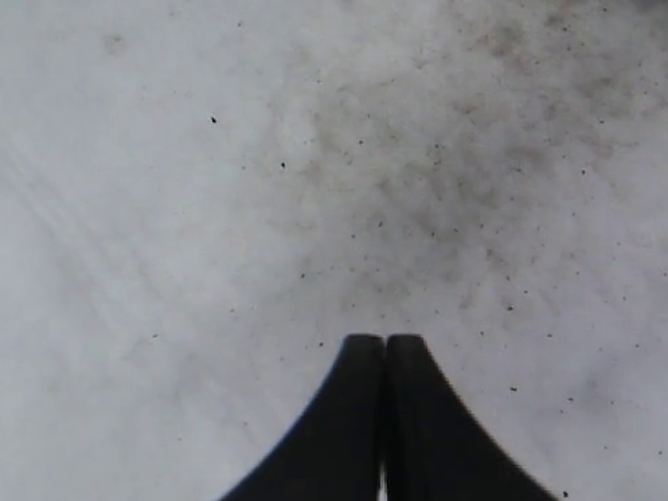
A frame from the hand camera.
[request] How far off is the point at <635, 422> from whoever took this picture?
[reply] Depth: 9.5 in.
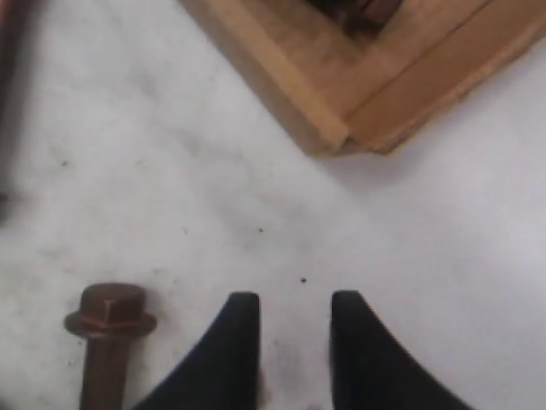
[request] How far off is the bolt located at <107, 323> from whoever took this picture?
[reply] Depth: 5.0 in.
